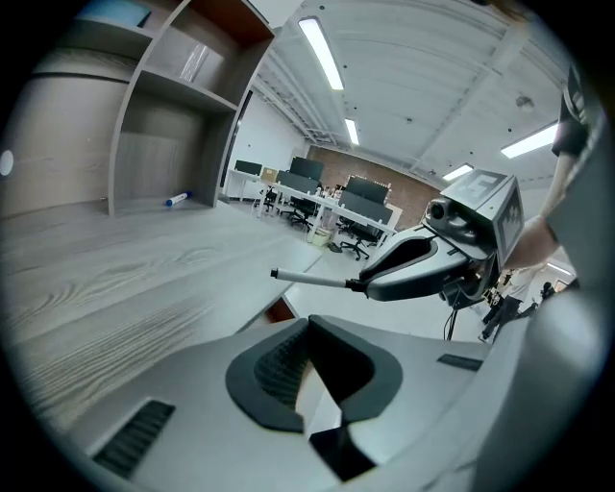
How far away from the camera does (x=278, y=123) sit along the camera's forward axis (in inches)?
125.55

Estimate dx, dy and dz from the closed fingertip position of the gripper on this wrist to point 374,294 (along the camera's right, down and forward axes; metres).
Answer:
(0.060, -0.003, 0.020)

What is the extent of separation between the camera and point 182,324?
0.087m

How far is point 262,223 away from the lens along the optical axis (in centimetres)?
37.8

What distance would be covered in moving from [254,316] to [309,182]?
237.2cm

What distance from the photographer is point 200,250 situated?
0.594ft

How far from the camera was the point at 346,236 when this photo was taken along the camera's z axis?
144.03 inches

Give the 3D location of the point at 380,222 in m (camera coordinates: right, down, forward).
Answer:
(1.084, -0.298, 1.956)

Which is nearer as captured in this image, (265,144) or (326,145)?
(265,144)

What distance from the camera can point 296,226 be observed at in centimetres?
315.1

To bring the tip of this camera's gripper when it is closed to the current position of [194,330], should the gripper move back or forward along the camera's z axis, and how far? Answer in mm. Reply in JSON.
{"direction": "back", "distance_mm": 22}

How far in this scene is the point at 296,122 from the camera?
330.6cm

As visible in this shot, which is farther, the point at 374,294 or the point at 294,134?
the point at 294,134

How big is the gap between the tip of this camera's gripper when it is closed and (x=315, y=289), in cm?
134.6

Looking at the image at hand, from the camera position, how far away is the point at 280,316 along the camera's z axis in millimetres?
285

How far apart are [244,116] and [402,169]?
4562 millimetres

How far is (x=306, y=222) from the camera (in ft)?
10.541

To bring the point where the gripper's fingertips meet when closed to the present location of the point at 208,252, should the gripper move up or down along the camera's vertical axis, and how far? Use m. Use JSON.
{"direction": "up", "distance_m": 0.040}

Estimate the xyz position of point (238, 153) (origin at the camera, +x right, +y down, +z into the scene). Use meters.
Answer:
(-1.499, -2.034, 2.817)

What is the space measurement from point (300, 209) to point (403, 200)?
3379 millimetres

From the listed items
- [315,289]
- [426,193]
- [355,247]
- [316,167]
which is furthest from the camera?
[426,193]

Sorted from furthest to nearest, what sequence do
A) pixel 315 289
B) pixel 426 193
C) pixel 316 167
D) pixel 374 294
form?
pixel 426 193 > pixel 316 167 > pixel 315 289 > pixel 374 294

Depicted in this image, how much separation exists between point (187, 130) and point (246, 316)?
19.64 inches

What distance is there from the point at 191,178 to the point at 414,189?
5.306 metres

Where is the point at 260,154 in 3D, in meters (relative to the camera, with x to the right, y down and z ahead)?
(-1.131, -2.277, 3.301)

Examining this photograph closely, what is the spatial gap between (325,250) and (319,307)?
1.316 meters

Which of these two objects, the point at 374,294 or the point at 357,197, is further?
the point at 357,197
